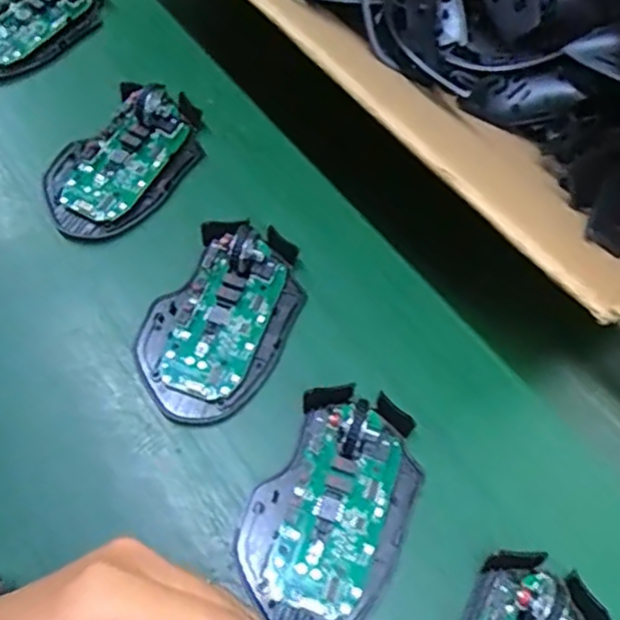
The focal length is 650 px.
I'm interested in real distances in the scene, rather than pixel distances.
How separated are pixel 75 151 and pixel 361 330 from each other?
210mm

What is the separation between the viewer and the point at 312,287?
1.233 feet

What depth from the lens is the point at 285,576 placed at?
12.02 inches

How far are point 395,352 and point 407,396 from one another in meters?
0.026

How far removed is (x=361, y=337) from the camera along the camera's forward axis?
363 mm

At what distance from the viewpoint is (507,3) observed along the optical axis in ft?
1.132

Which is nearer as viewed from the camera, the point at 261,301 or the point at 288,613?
the point at 288,613

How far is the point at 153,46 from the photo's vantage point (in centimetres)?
46.5

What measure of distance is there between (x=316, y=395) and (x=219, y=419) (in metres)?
0.052

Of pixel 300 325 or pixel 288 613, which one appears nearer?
pixel 288 613

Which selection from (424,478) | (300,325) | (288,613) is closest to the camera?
(288,613)

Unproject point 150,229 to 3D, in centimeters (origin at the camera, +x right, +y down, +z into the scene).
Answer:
(-9.7, -4.9, 39.6)

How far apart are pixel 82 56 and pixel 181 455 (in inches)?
11.94

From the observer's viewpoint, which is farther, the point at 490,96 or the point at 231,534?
the point at 490,96

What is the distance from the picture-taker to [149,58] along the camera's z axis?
467 millimetres

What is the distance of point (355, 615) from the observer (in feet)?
0.985

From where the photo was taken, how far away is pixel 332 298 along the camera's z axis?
14.77 inches

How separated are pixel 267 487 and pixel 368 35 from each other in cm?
23.4

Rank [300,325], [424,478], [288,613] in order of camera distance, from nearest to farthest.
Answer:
[288,613] < [424,478] < [300,325]

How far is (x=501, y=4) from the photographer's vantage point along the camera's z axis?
347 millimetres

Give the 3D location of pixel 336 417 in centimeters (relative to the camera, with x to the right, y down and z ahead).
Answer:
(1.3, 5.2, 32.0)

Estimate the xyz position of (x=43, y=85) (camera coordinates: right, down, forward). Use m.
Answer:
(-0.186, -0.157, 0.450)

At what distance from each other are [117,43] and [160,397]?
282mm
